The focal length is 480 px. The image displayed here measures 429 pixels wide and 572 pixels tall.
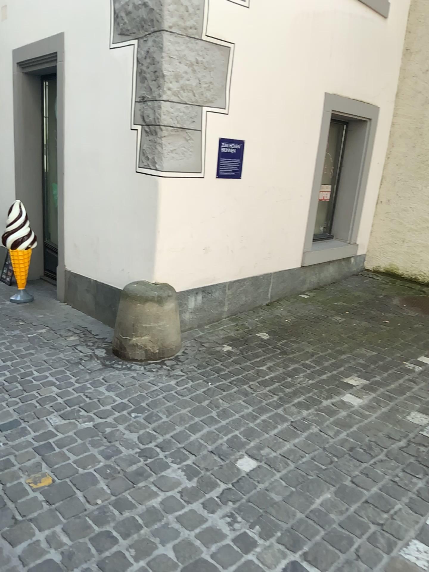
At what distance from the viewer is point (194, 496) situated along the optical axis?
1.92 m

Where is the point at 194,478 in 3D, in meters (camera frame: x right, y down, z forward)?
(-0.09, 0.83, 2.03)

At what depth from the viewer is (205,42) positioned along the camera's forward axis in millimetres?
3115

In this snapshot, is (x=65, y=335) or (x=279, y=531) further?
(x=65, y=335)

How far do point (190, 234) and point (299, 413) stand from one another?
4.97 feet

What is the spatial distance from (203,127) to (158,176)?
1.68ft

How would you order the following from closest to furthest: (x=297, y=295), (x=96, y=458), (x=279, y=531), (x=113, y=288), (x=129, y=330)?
(x=279, y=531) → (x=96, y=458) → (x=129, y=330) → (x=113, y=288) → (x=297, y=295)

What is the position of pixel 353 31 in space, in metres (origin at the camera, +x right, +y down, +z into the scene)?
(1.27, -2.33, 4.39)

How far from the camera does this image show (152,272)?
3.29 m

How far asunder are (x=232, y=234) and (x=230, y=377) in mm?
1278

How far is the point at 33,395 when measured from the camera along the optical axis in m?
2.68

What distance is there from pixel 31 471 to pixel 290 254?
9.81 ft

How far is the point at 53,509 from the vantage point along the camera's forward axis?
182 centimetres

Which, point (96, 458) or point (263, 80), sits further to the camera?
point (263, 80)

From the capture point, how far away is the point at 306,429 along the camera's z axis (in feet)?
7.89

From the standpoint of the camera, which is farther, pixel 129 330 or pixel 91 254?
pixel 91 254

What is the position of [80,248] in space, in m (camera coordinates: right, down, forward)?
(-1.17, -0.32, 4.14)

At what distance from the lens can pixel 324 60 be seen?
4098 millimetres

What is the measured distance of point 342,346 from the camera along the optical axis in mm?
3482

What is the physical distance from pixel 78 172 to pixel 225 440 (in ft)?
8.84

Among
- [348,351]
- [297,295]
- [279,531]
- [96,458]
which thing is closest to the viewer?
[279,531]

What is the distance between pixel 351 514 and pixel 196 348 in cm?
170

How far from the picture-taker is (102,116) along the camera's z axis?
3574mm
